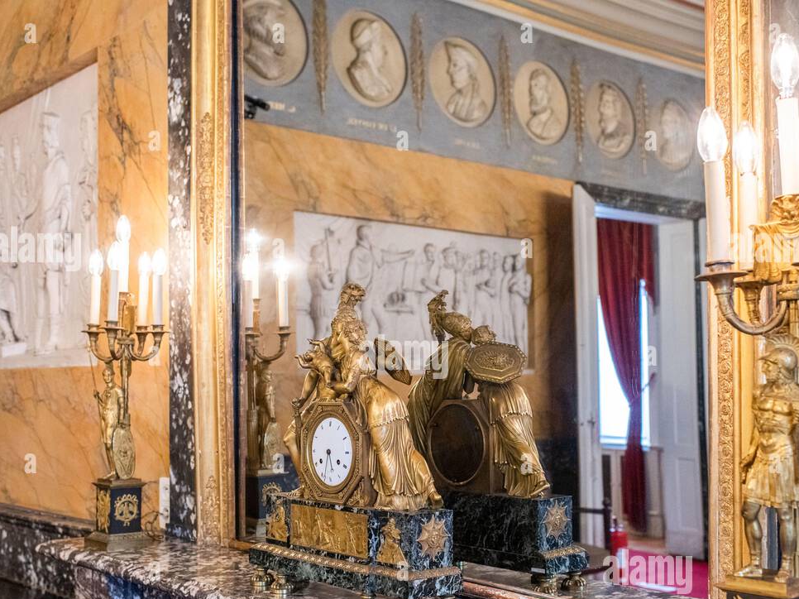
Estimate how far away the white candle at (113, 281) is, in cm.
393.6
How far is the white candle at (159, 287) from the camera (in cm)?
401.2
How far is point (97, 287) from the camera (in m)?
3.90
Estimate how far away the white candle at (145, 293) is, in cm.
403.5
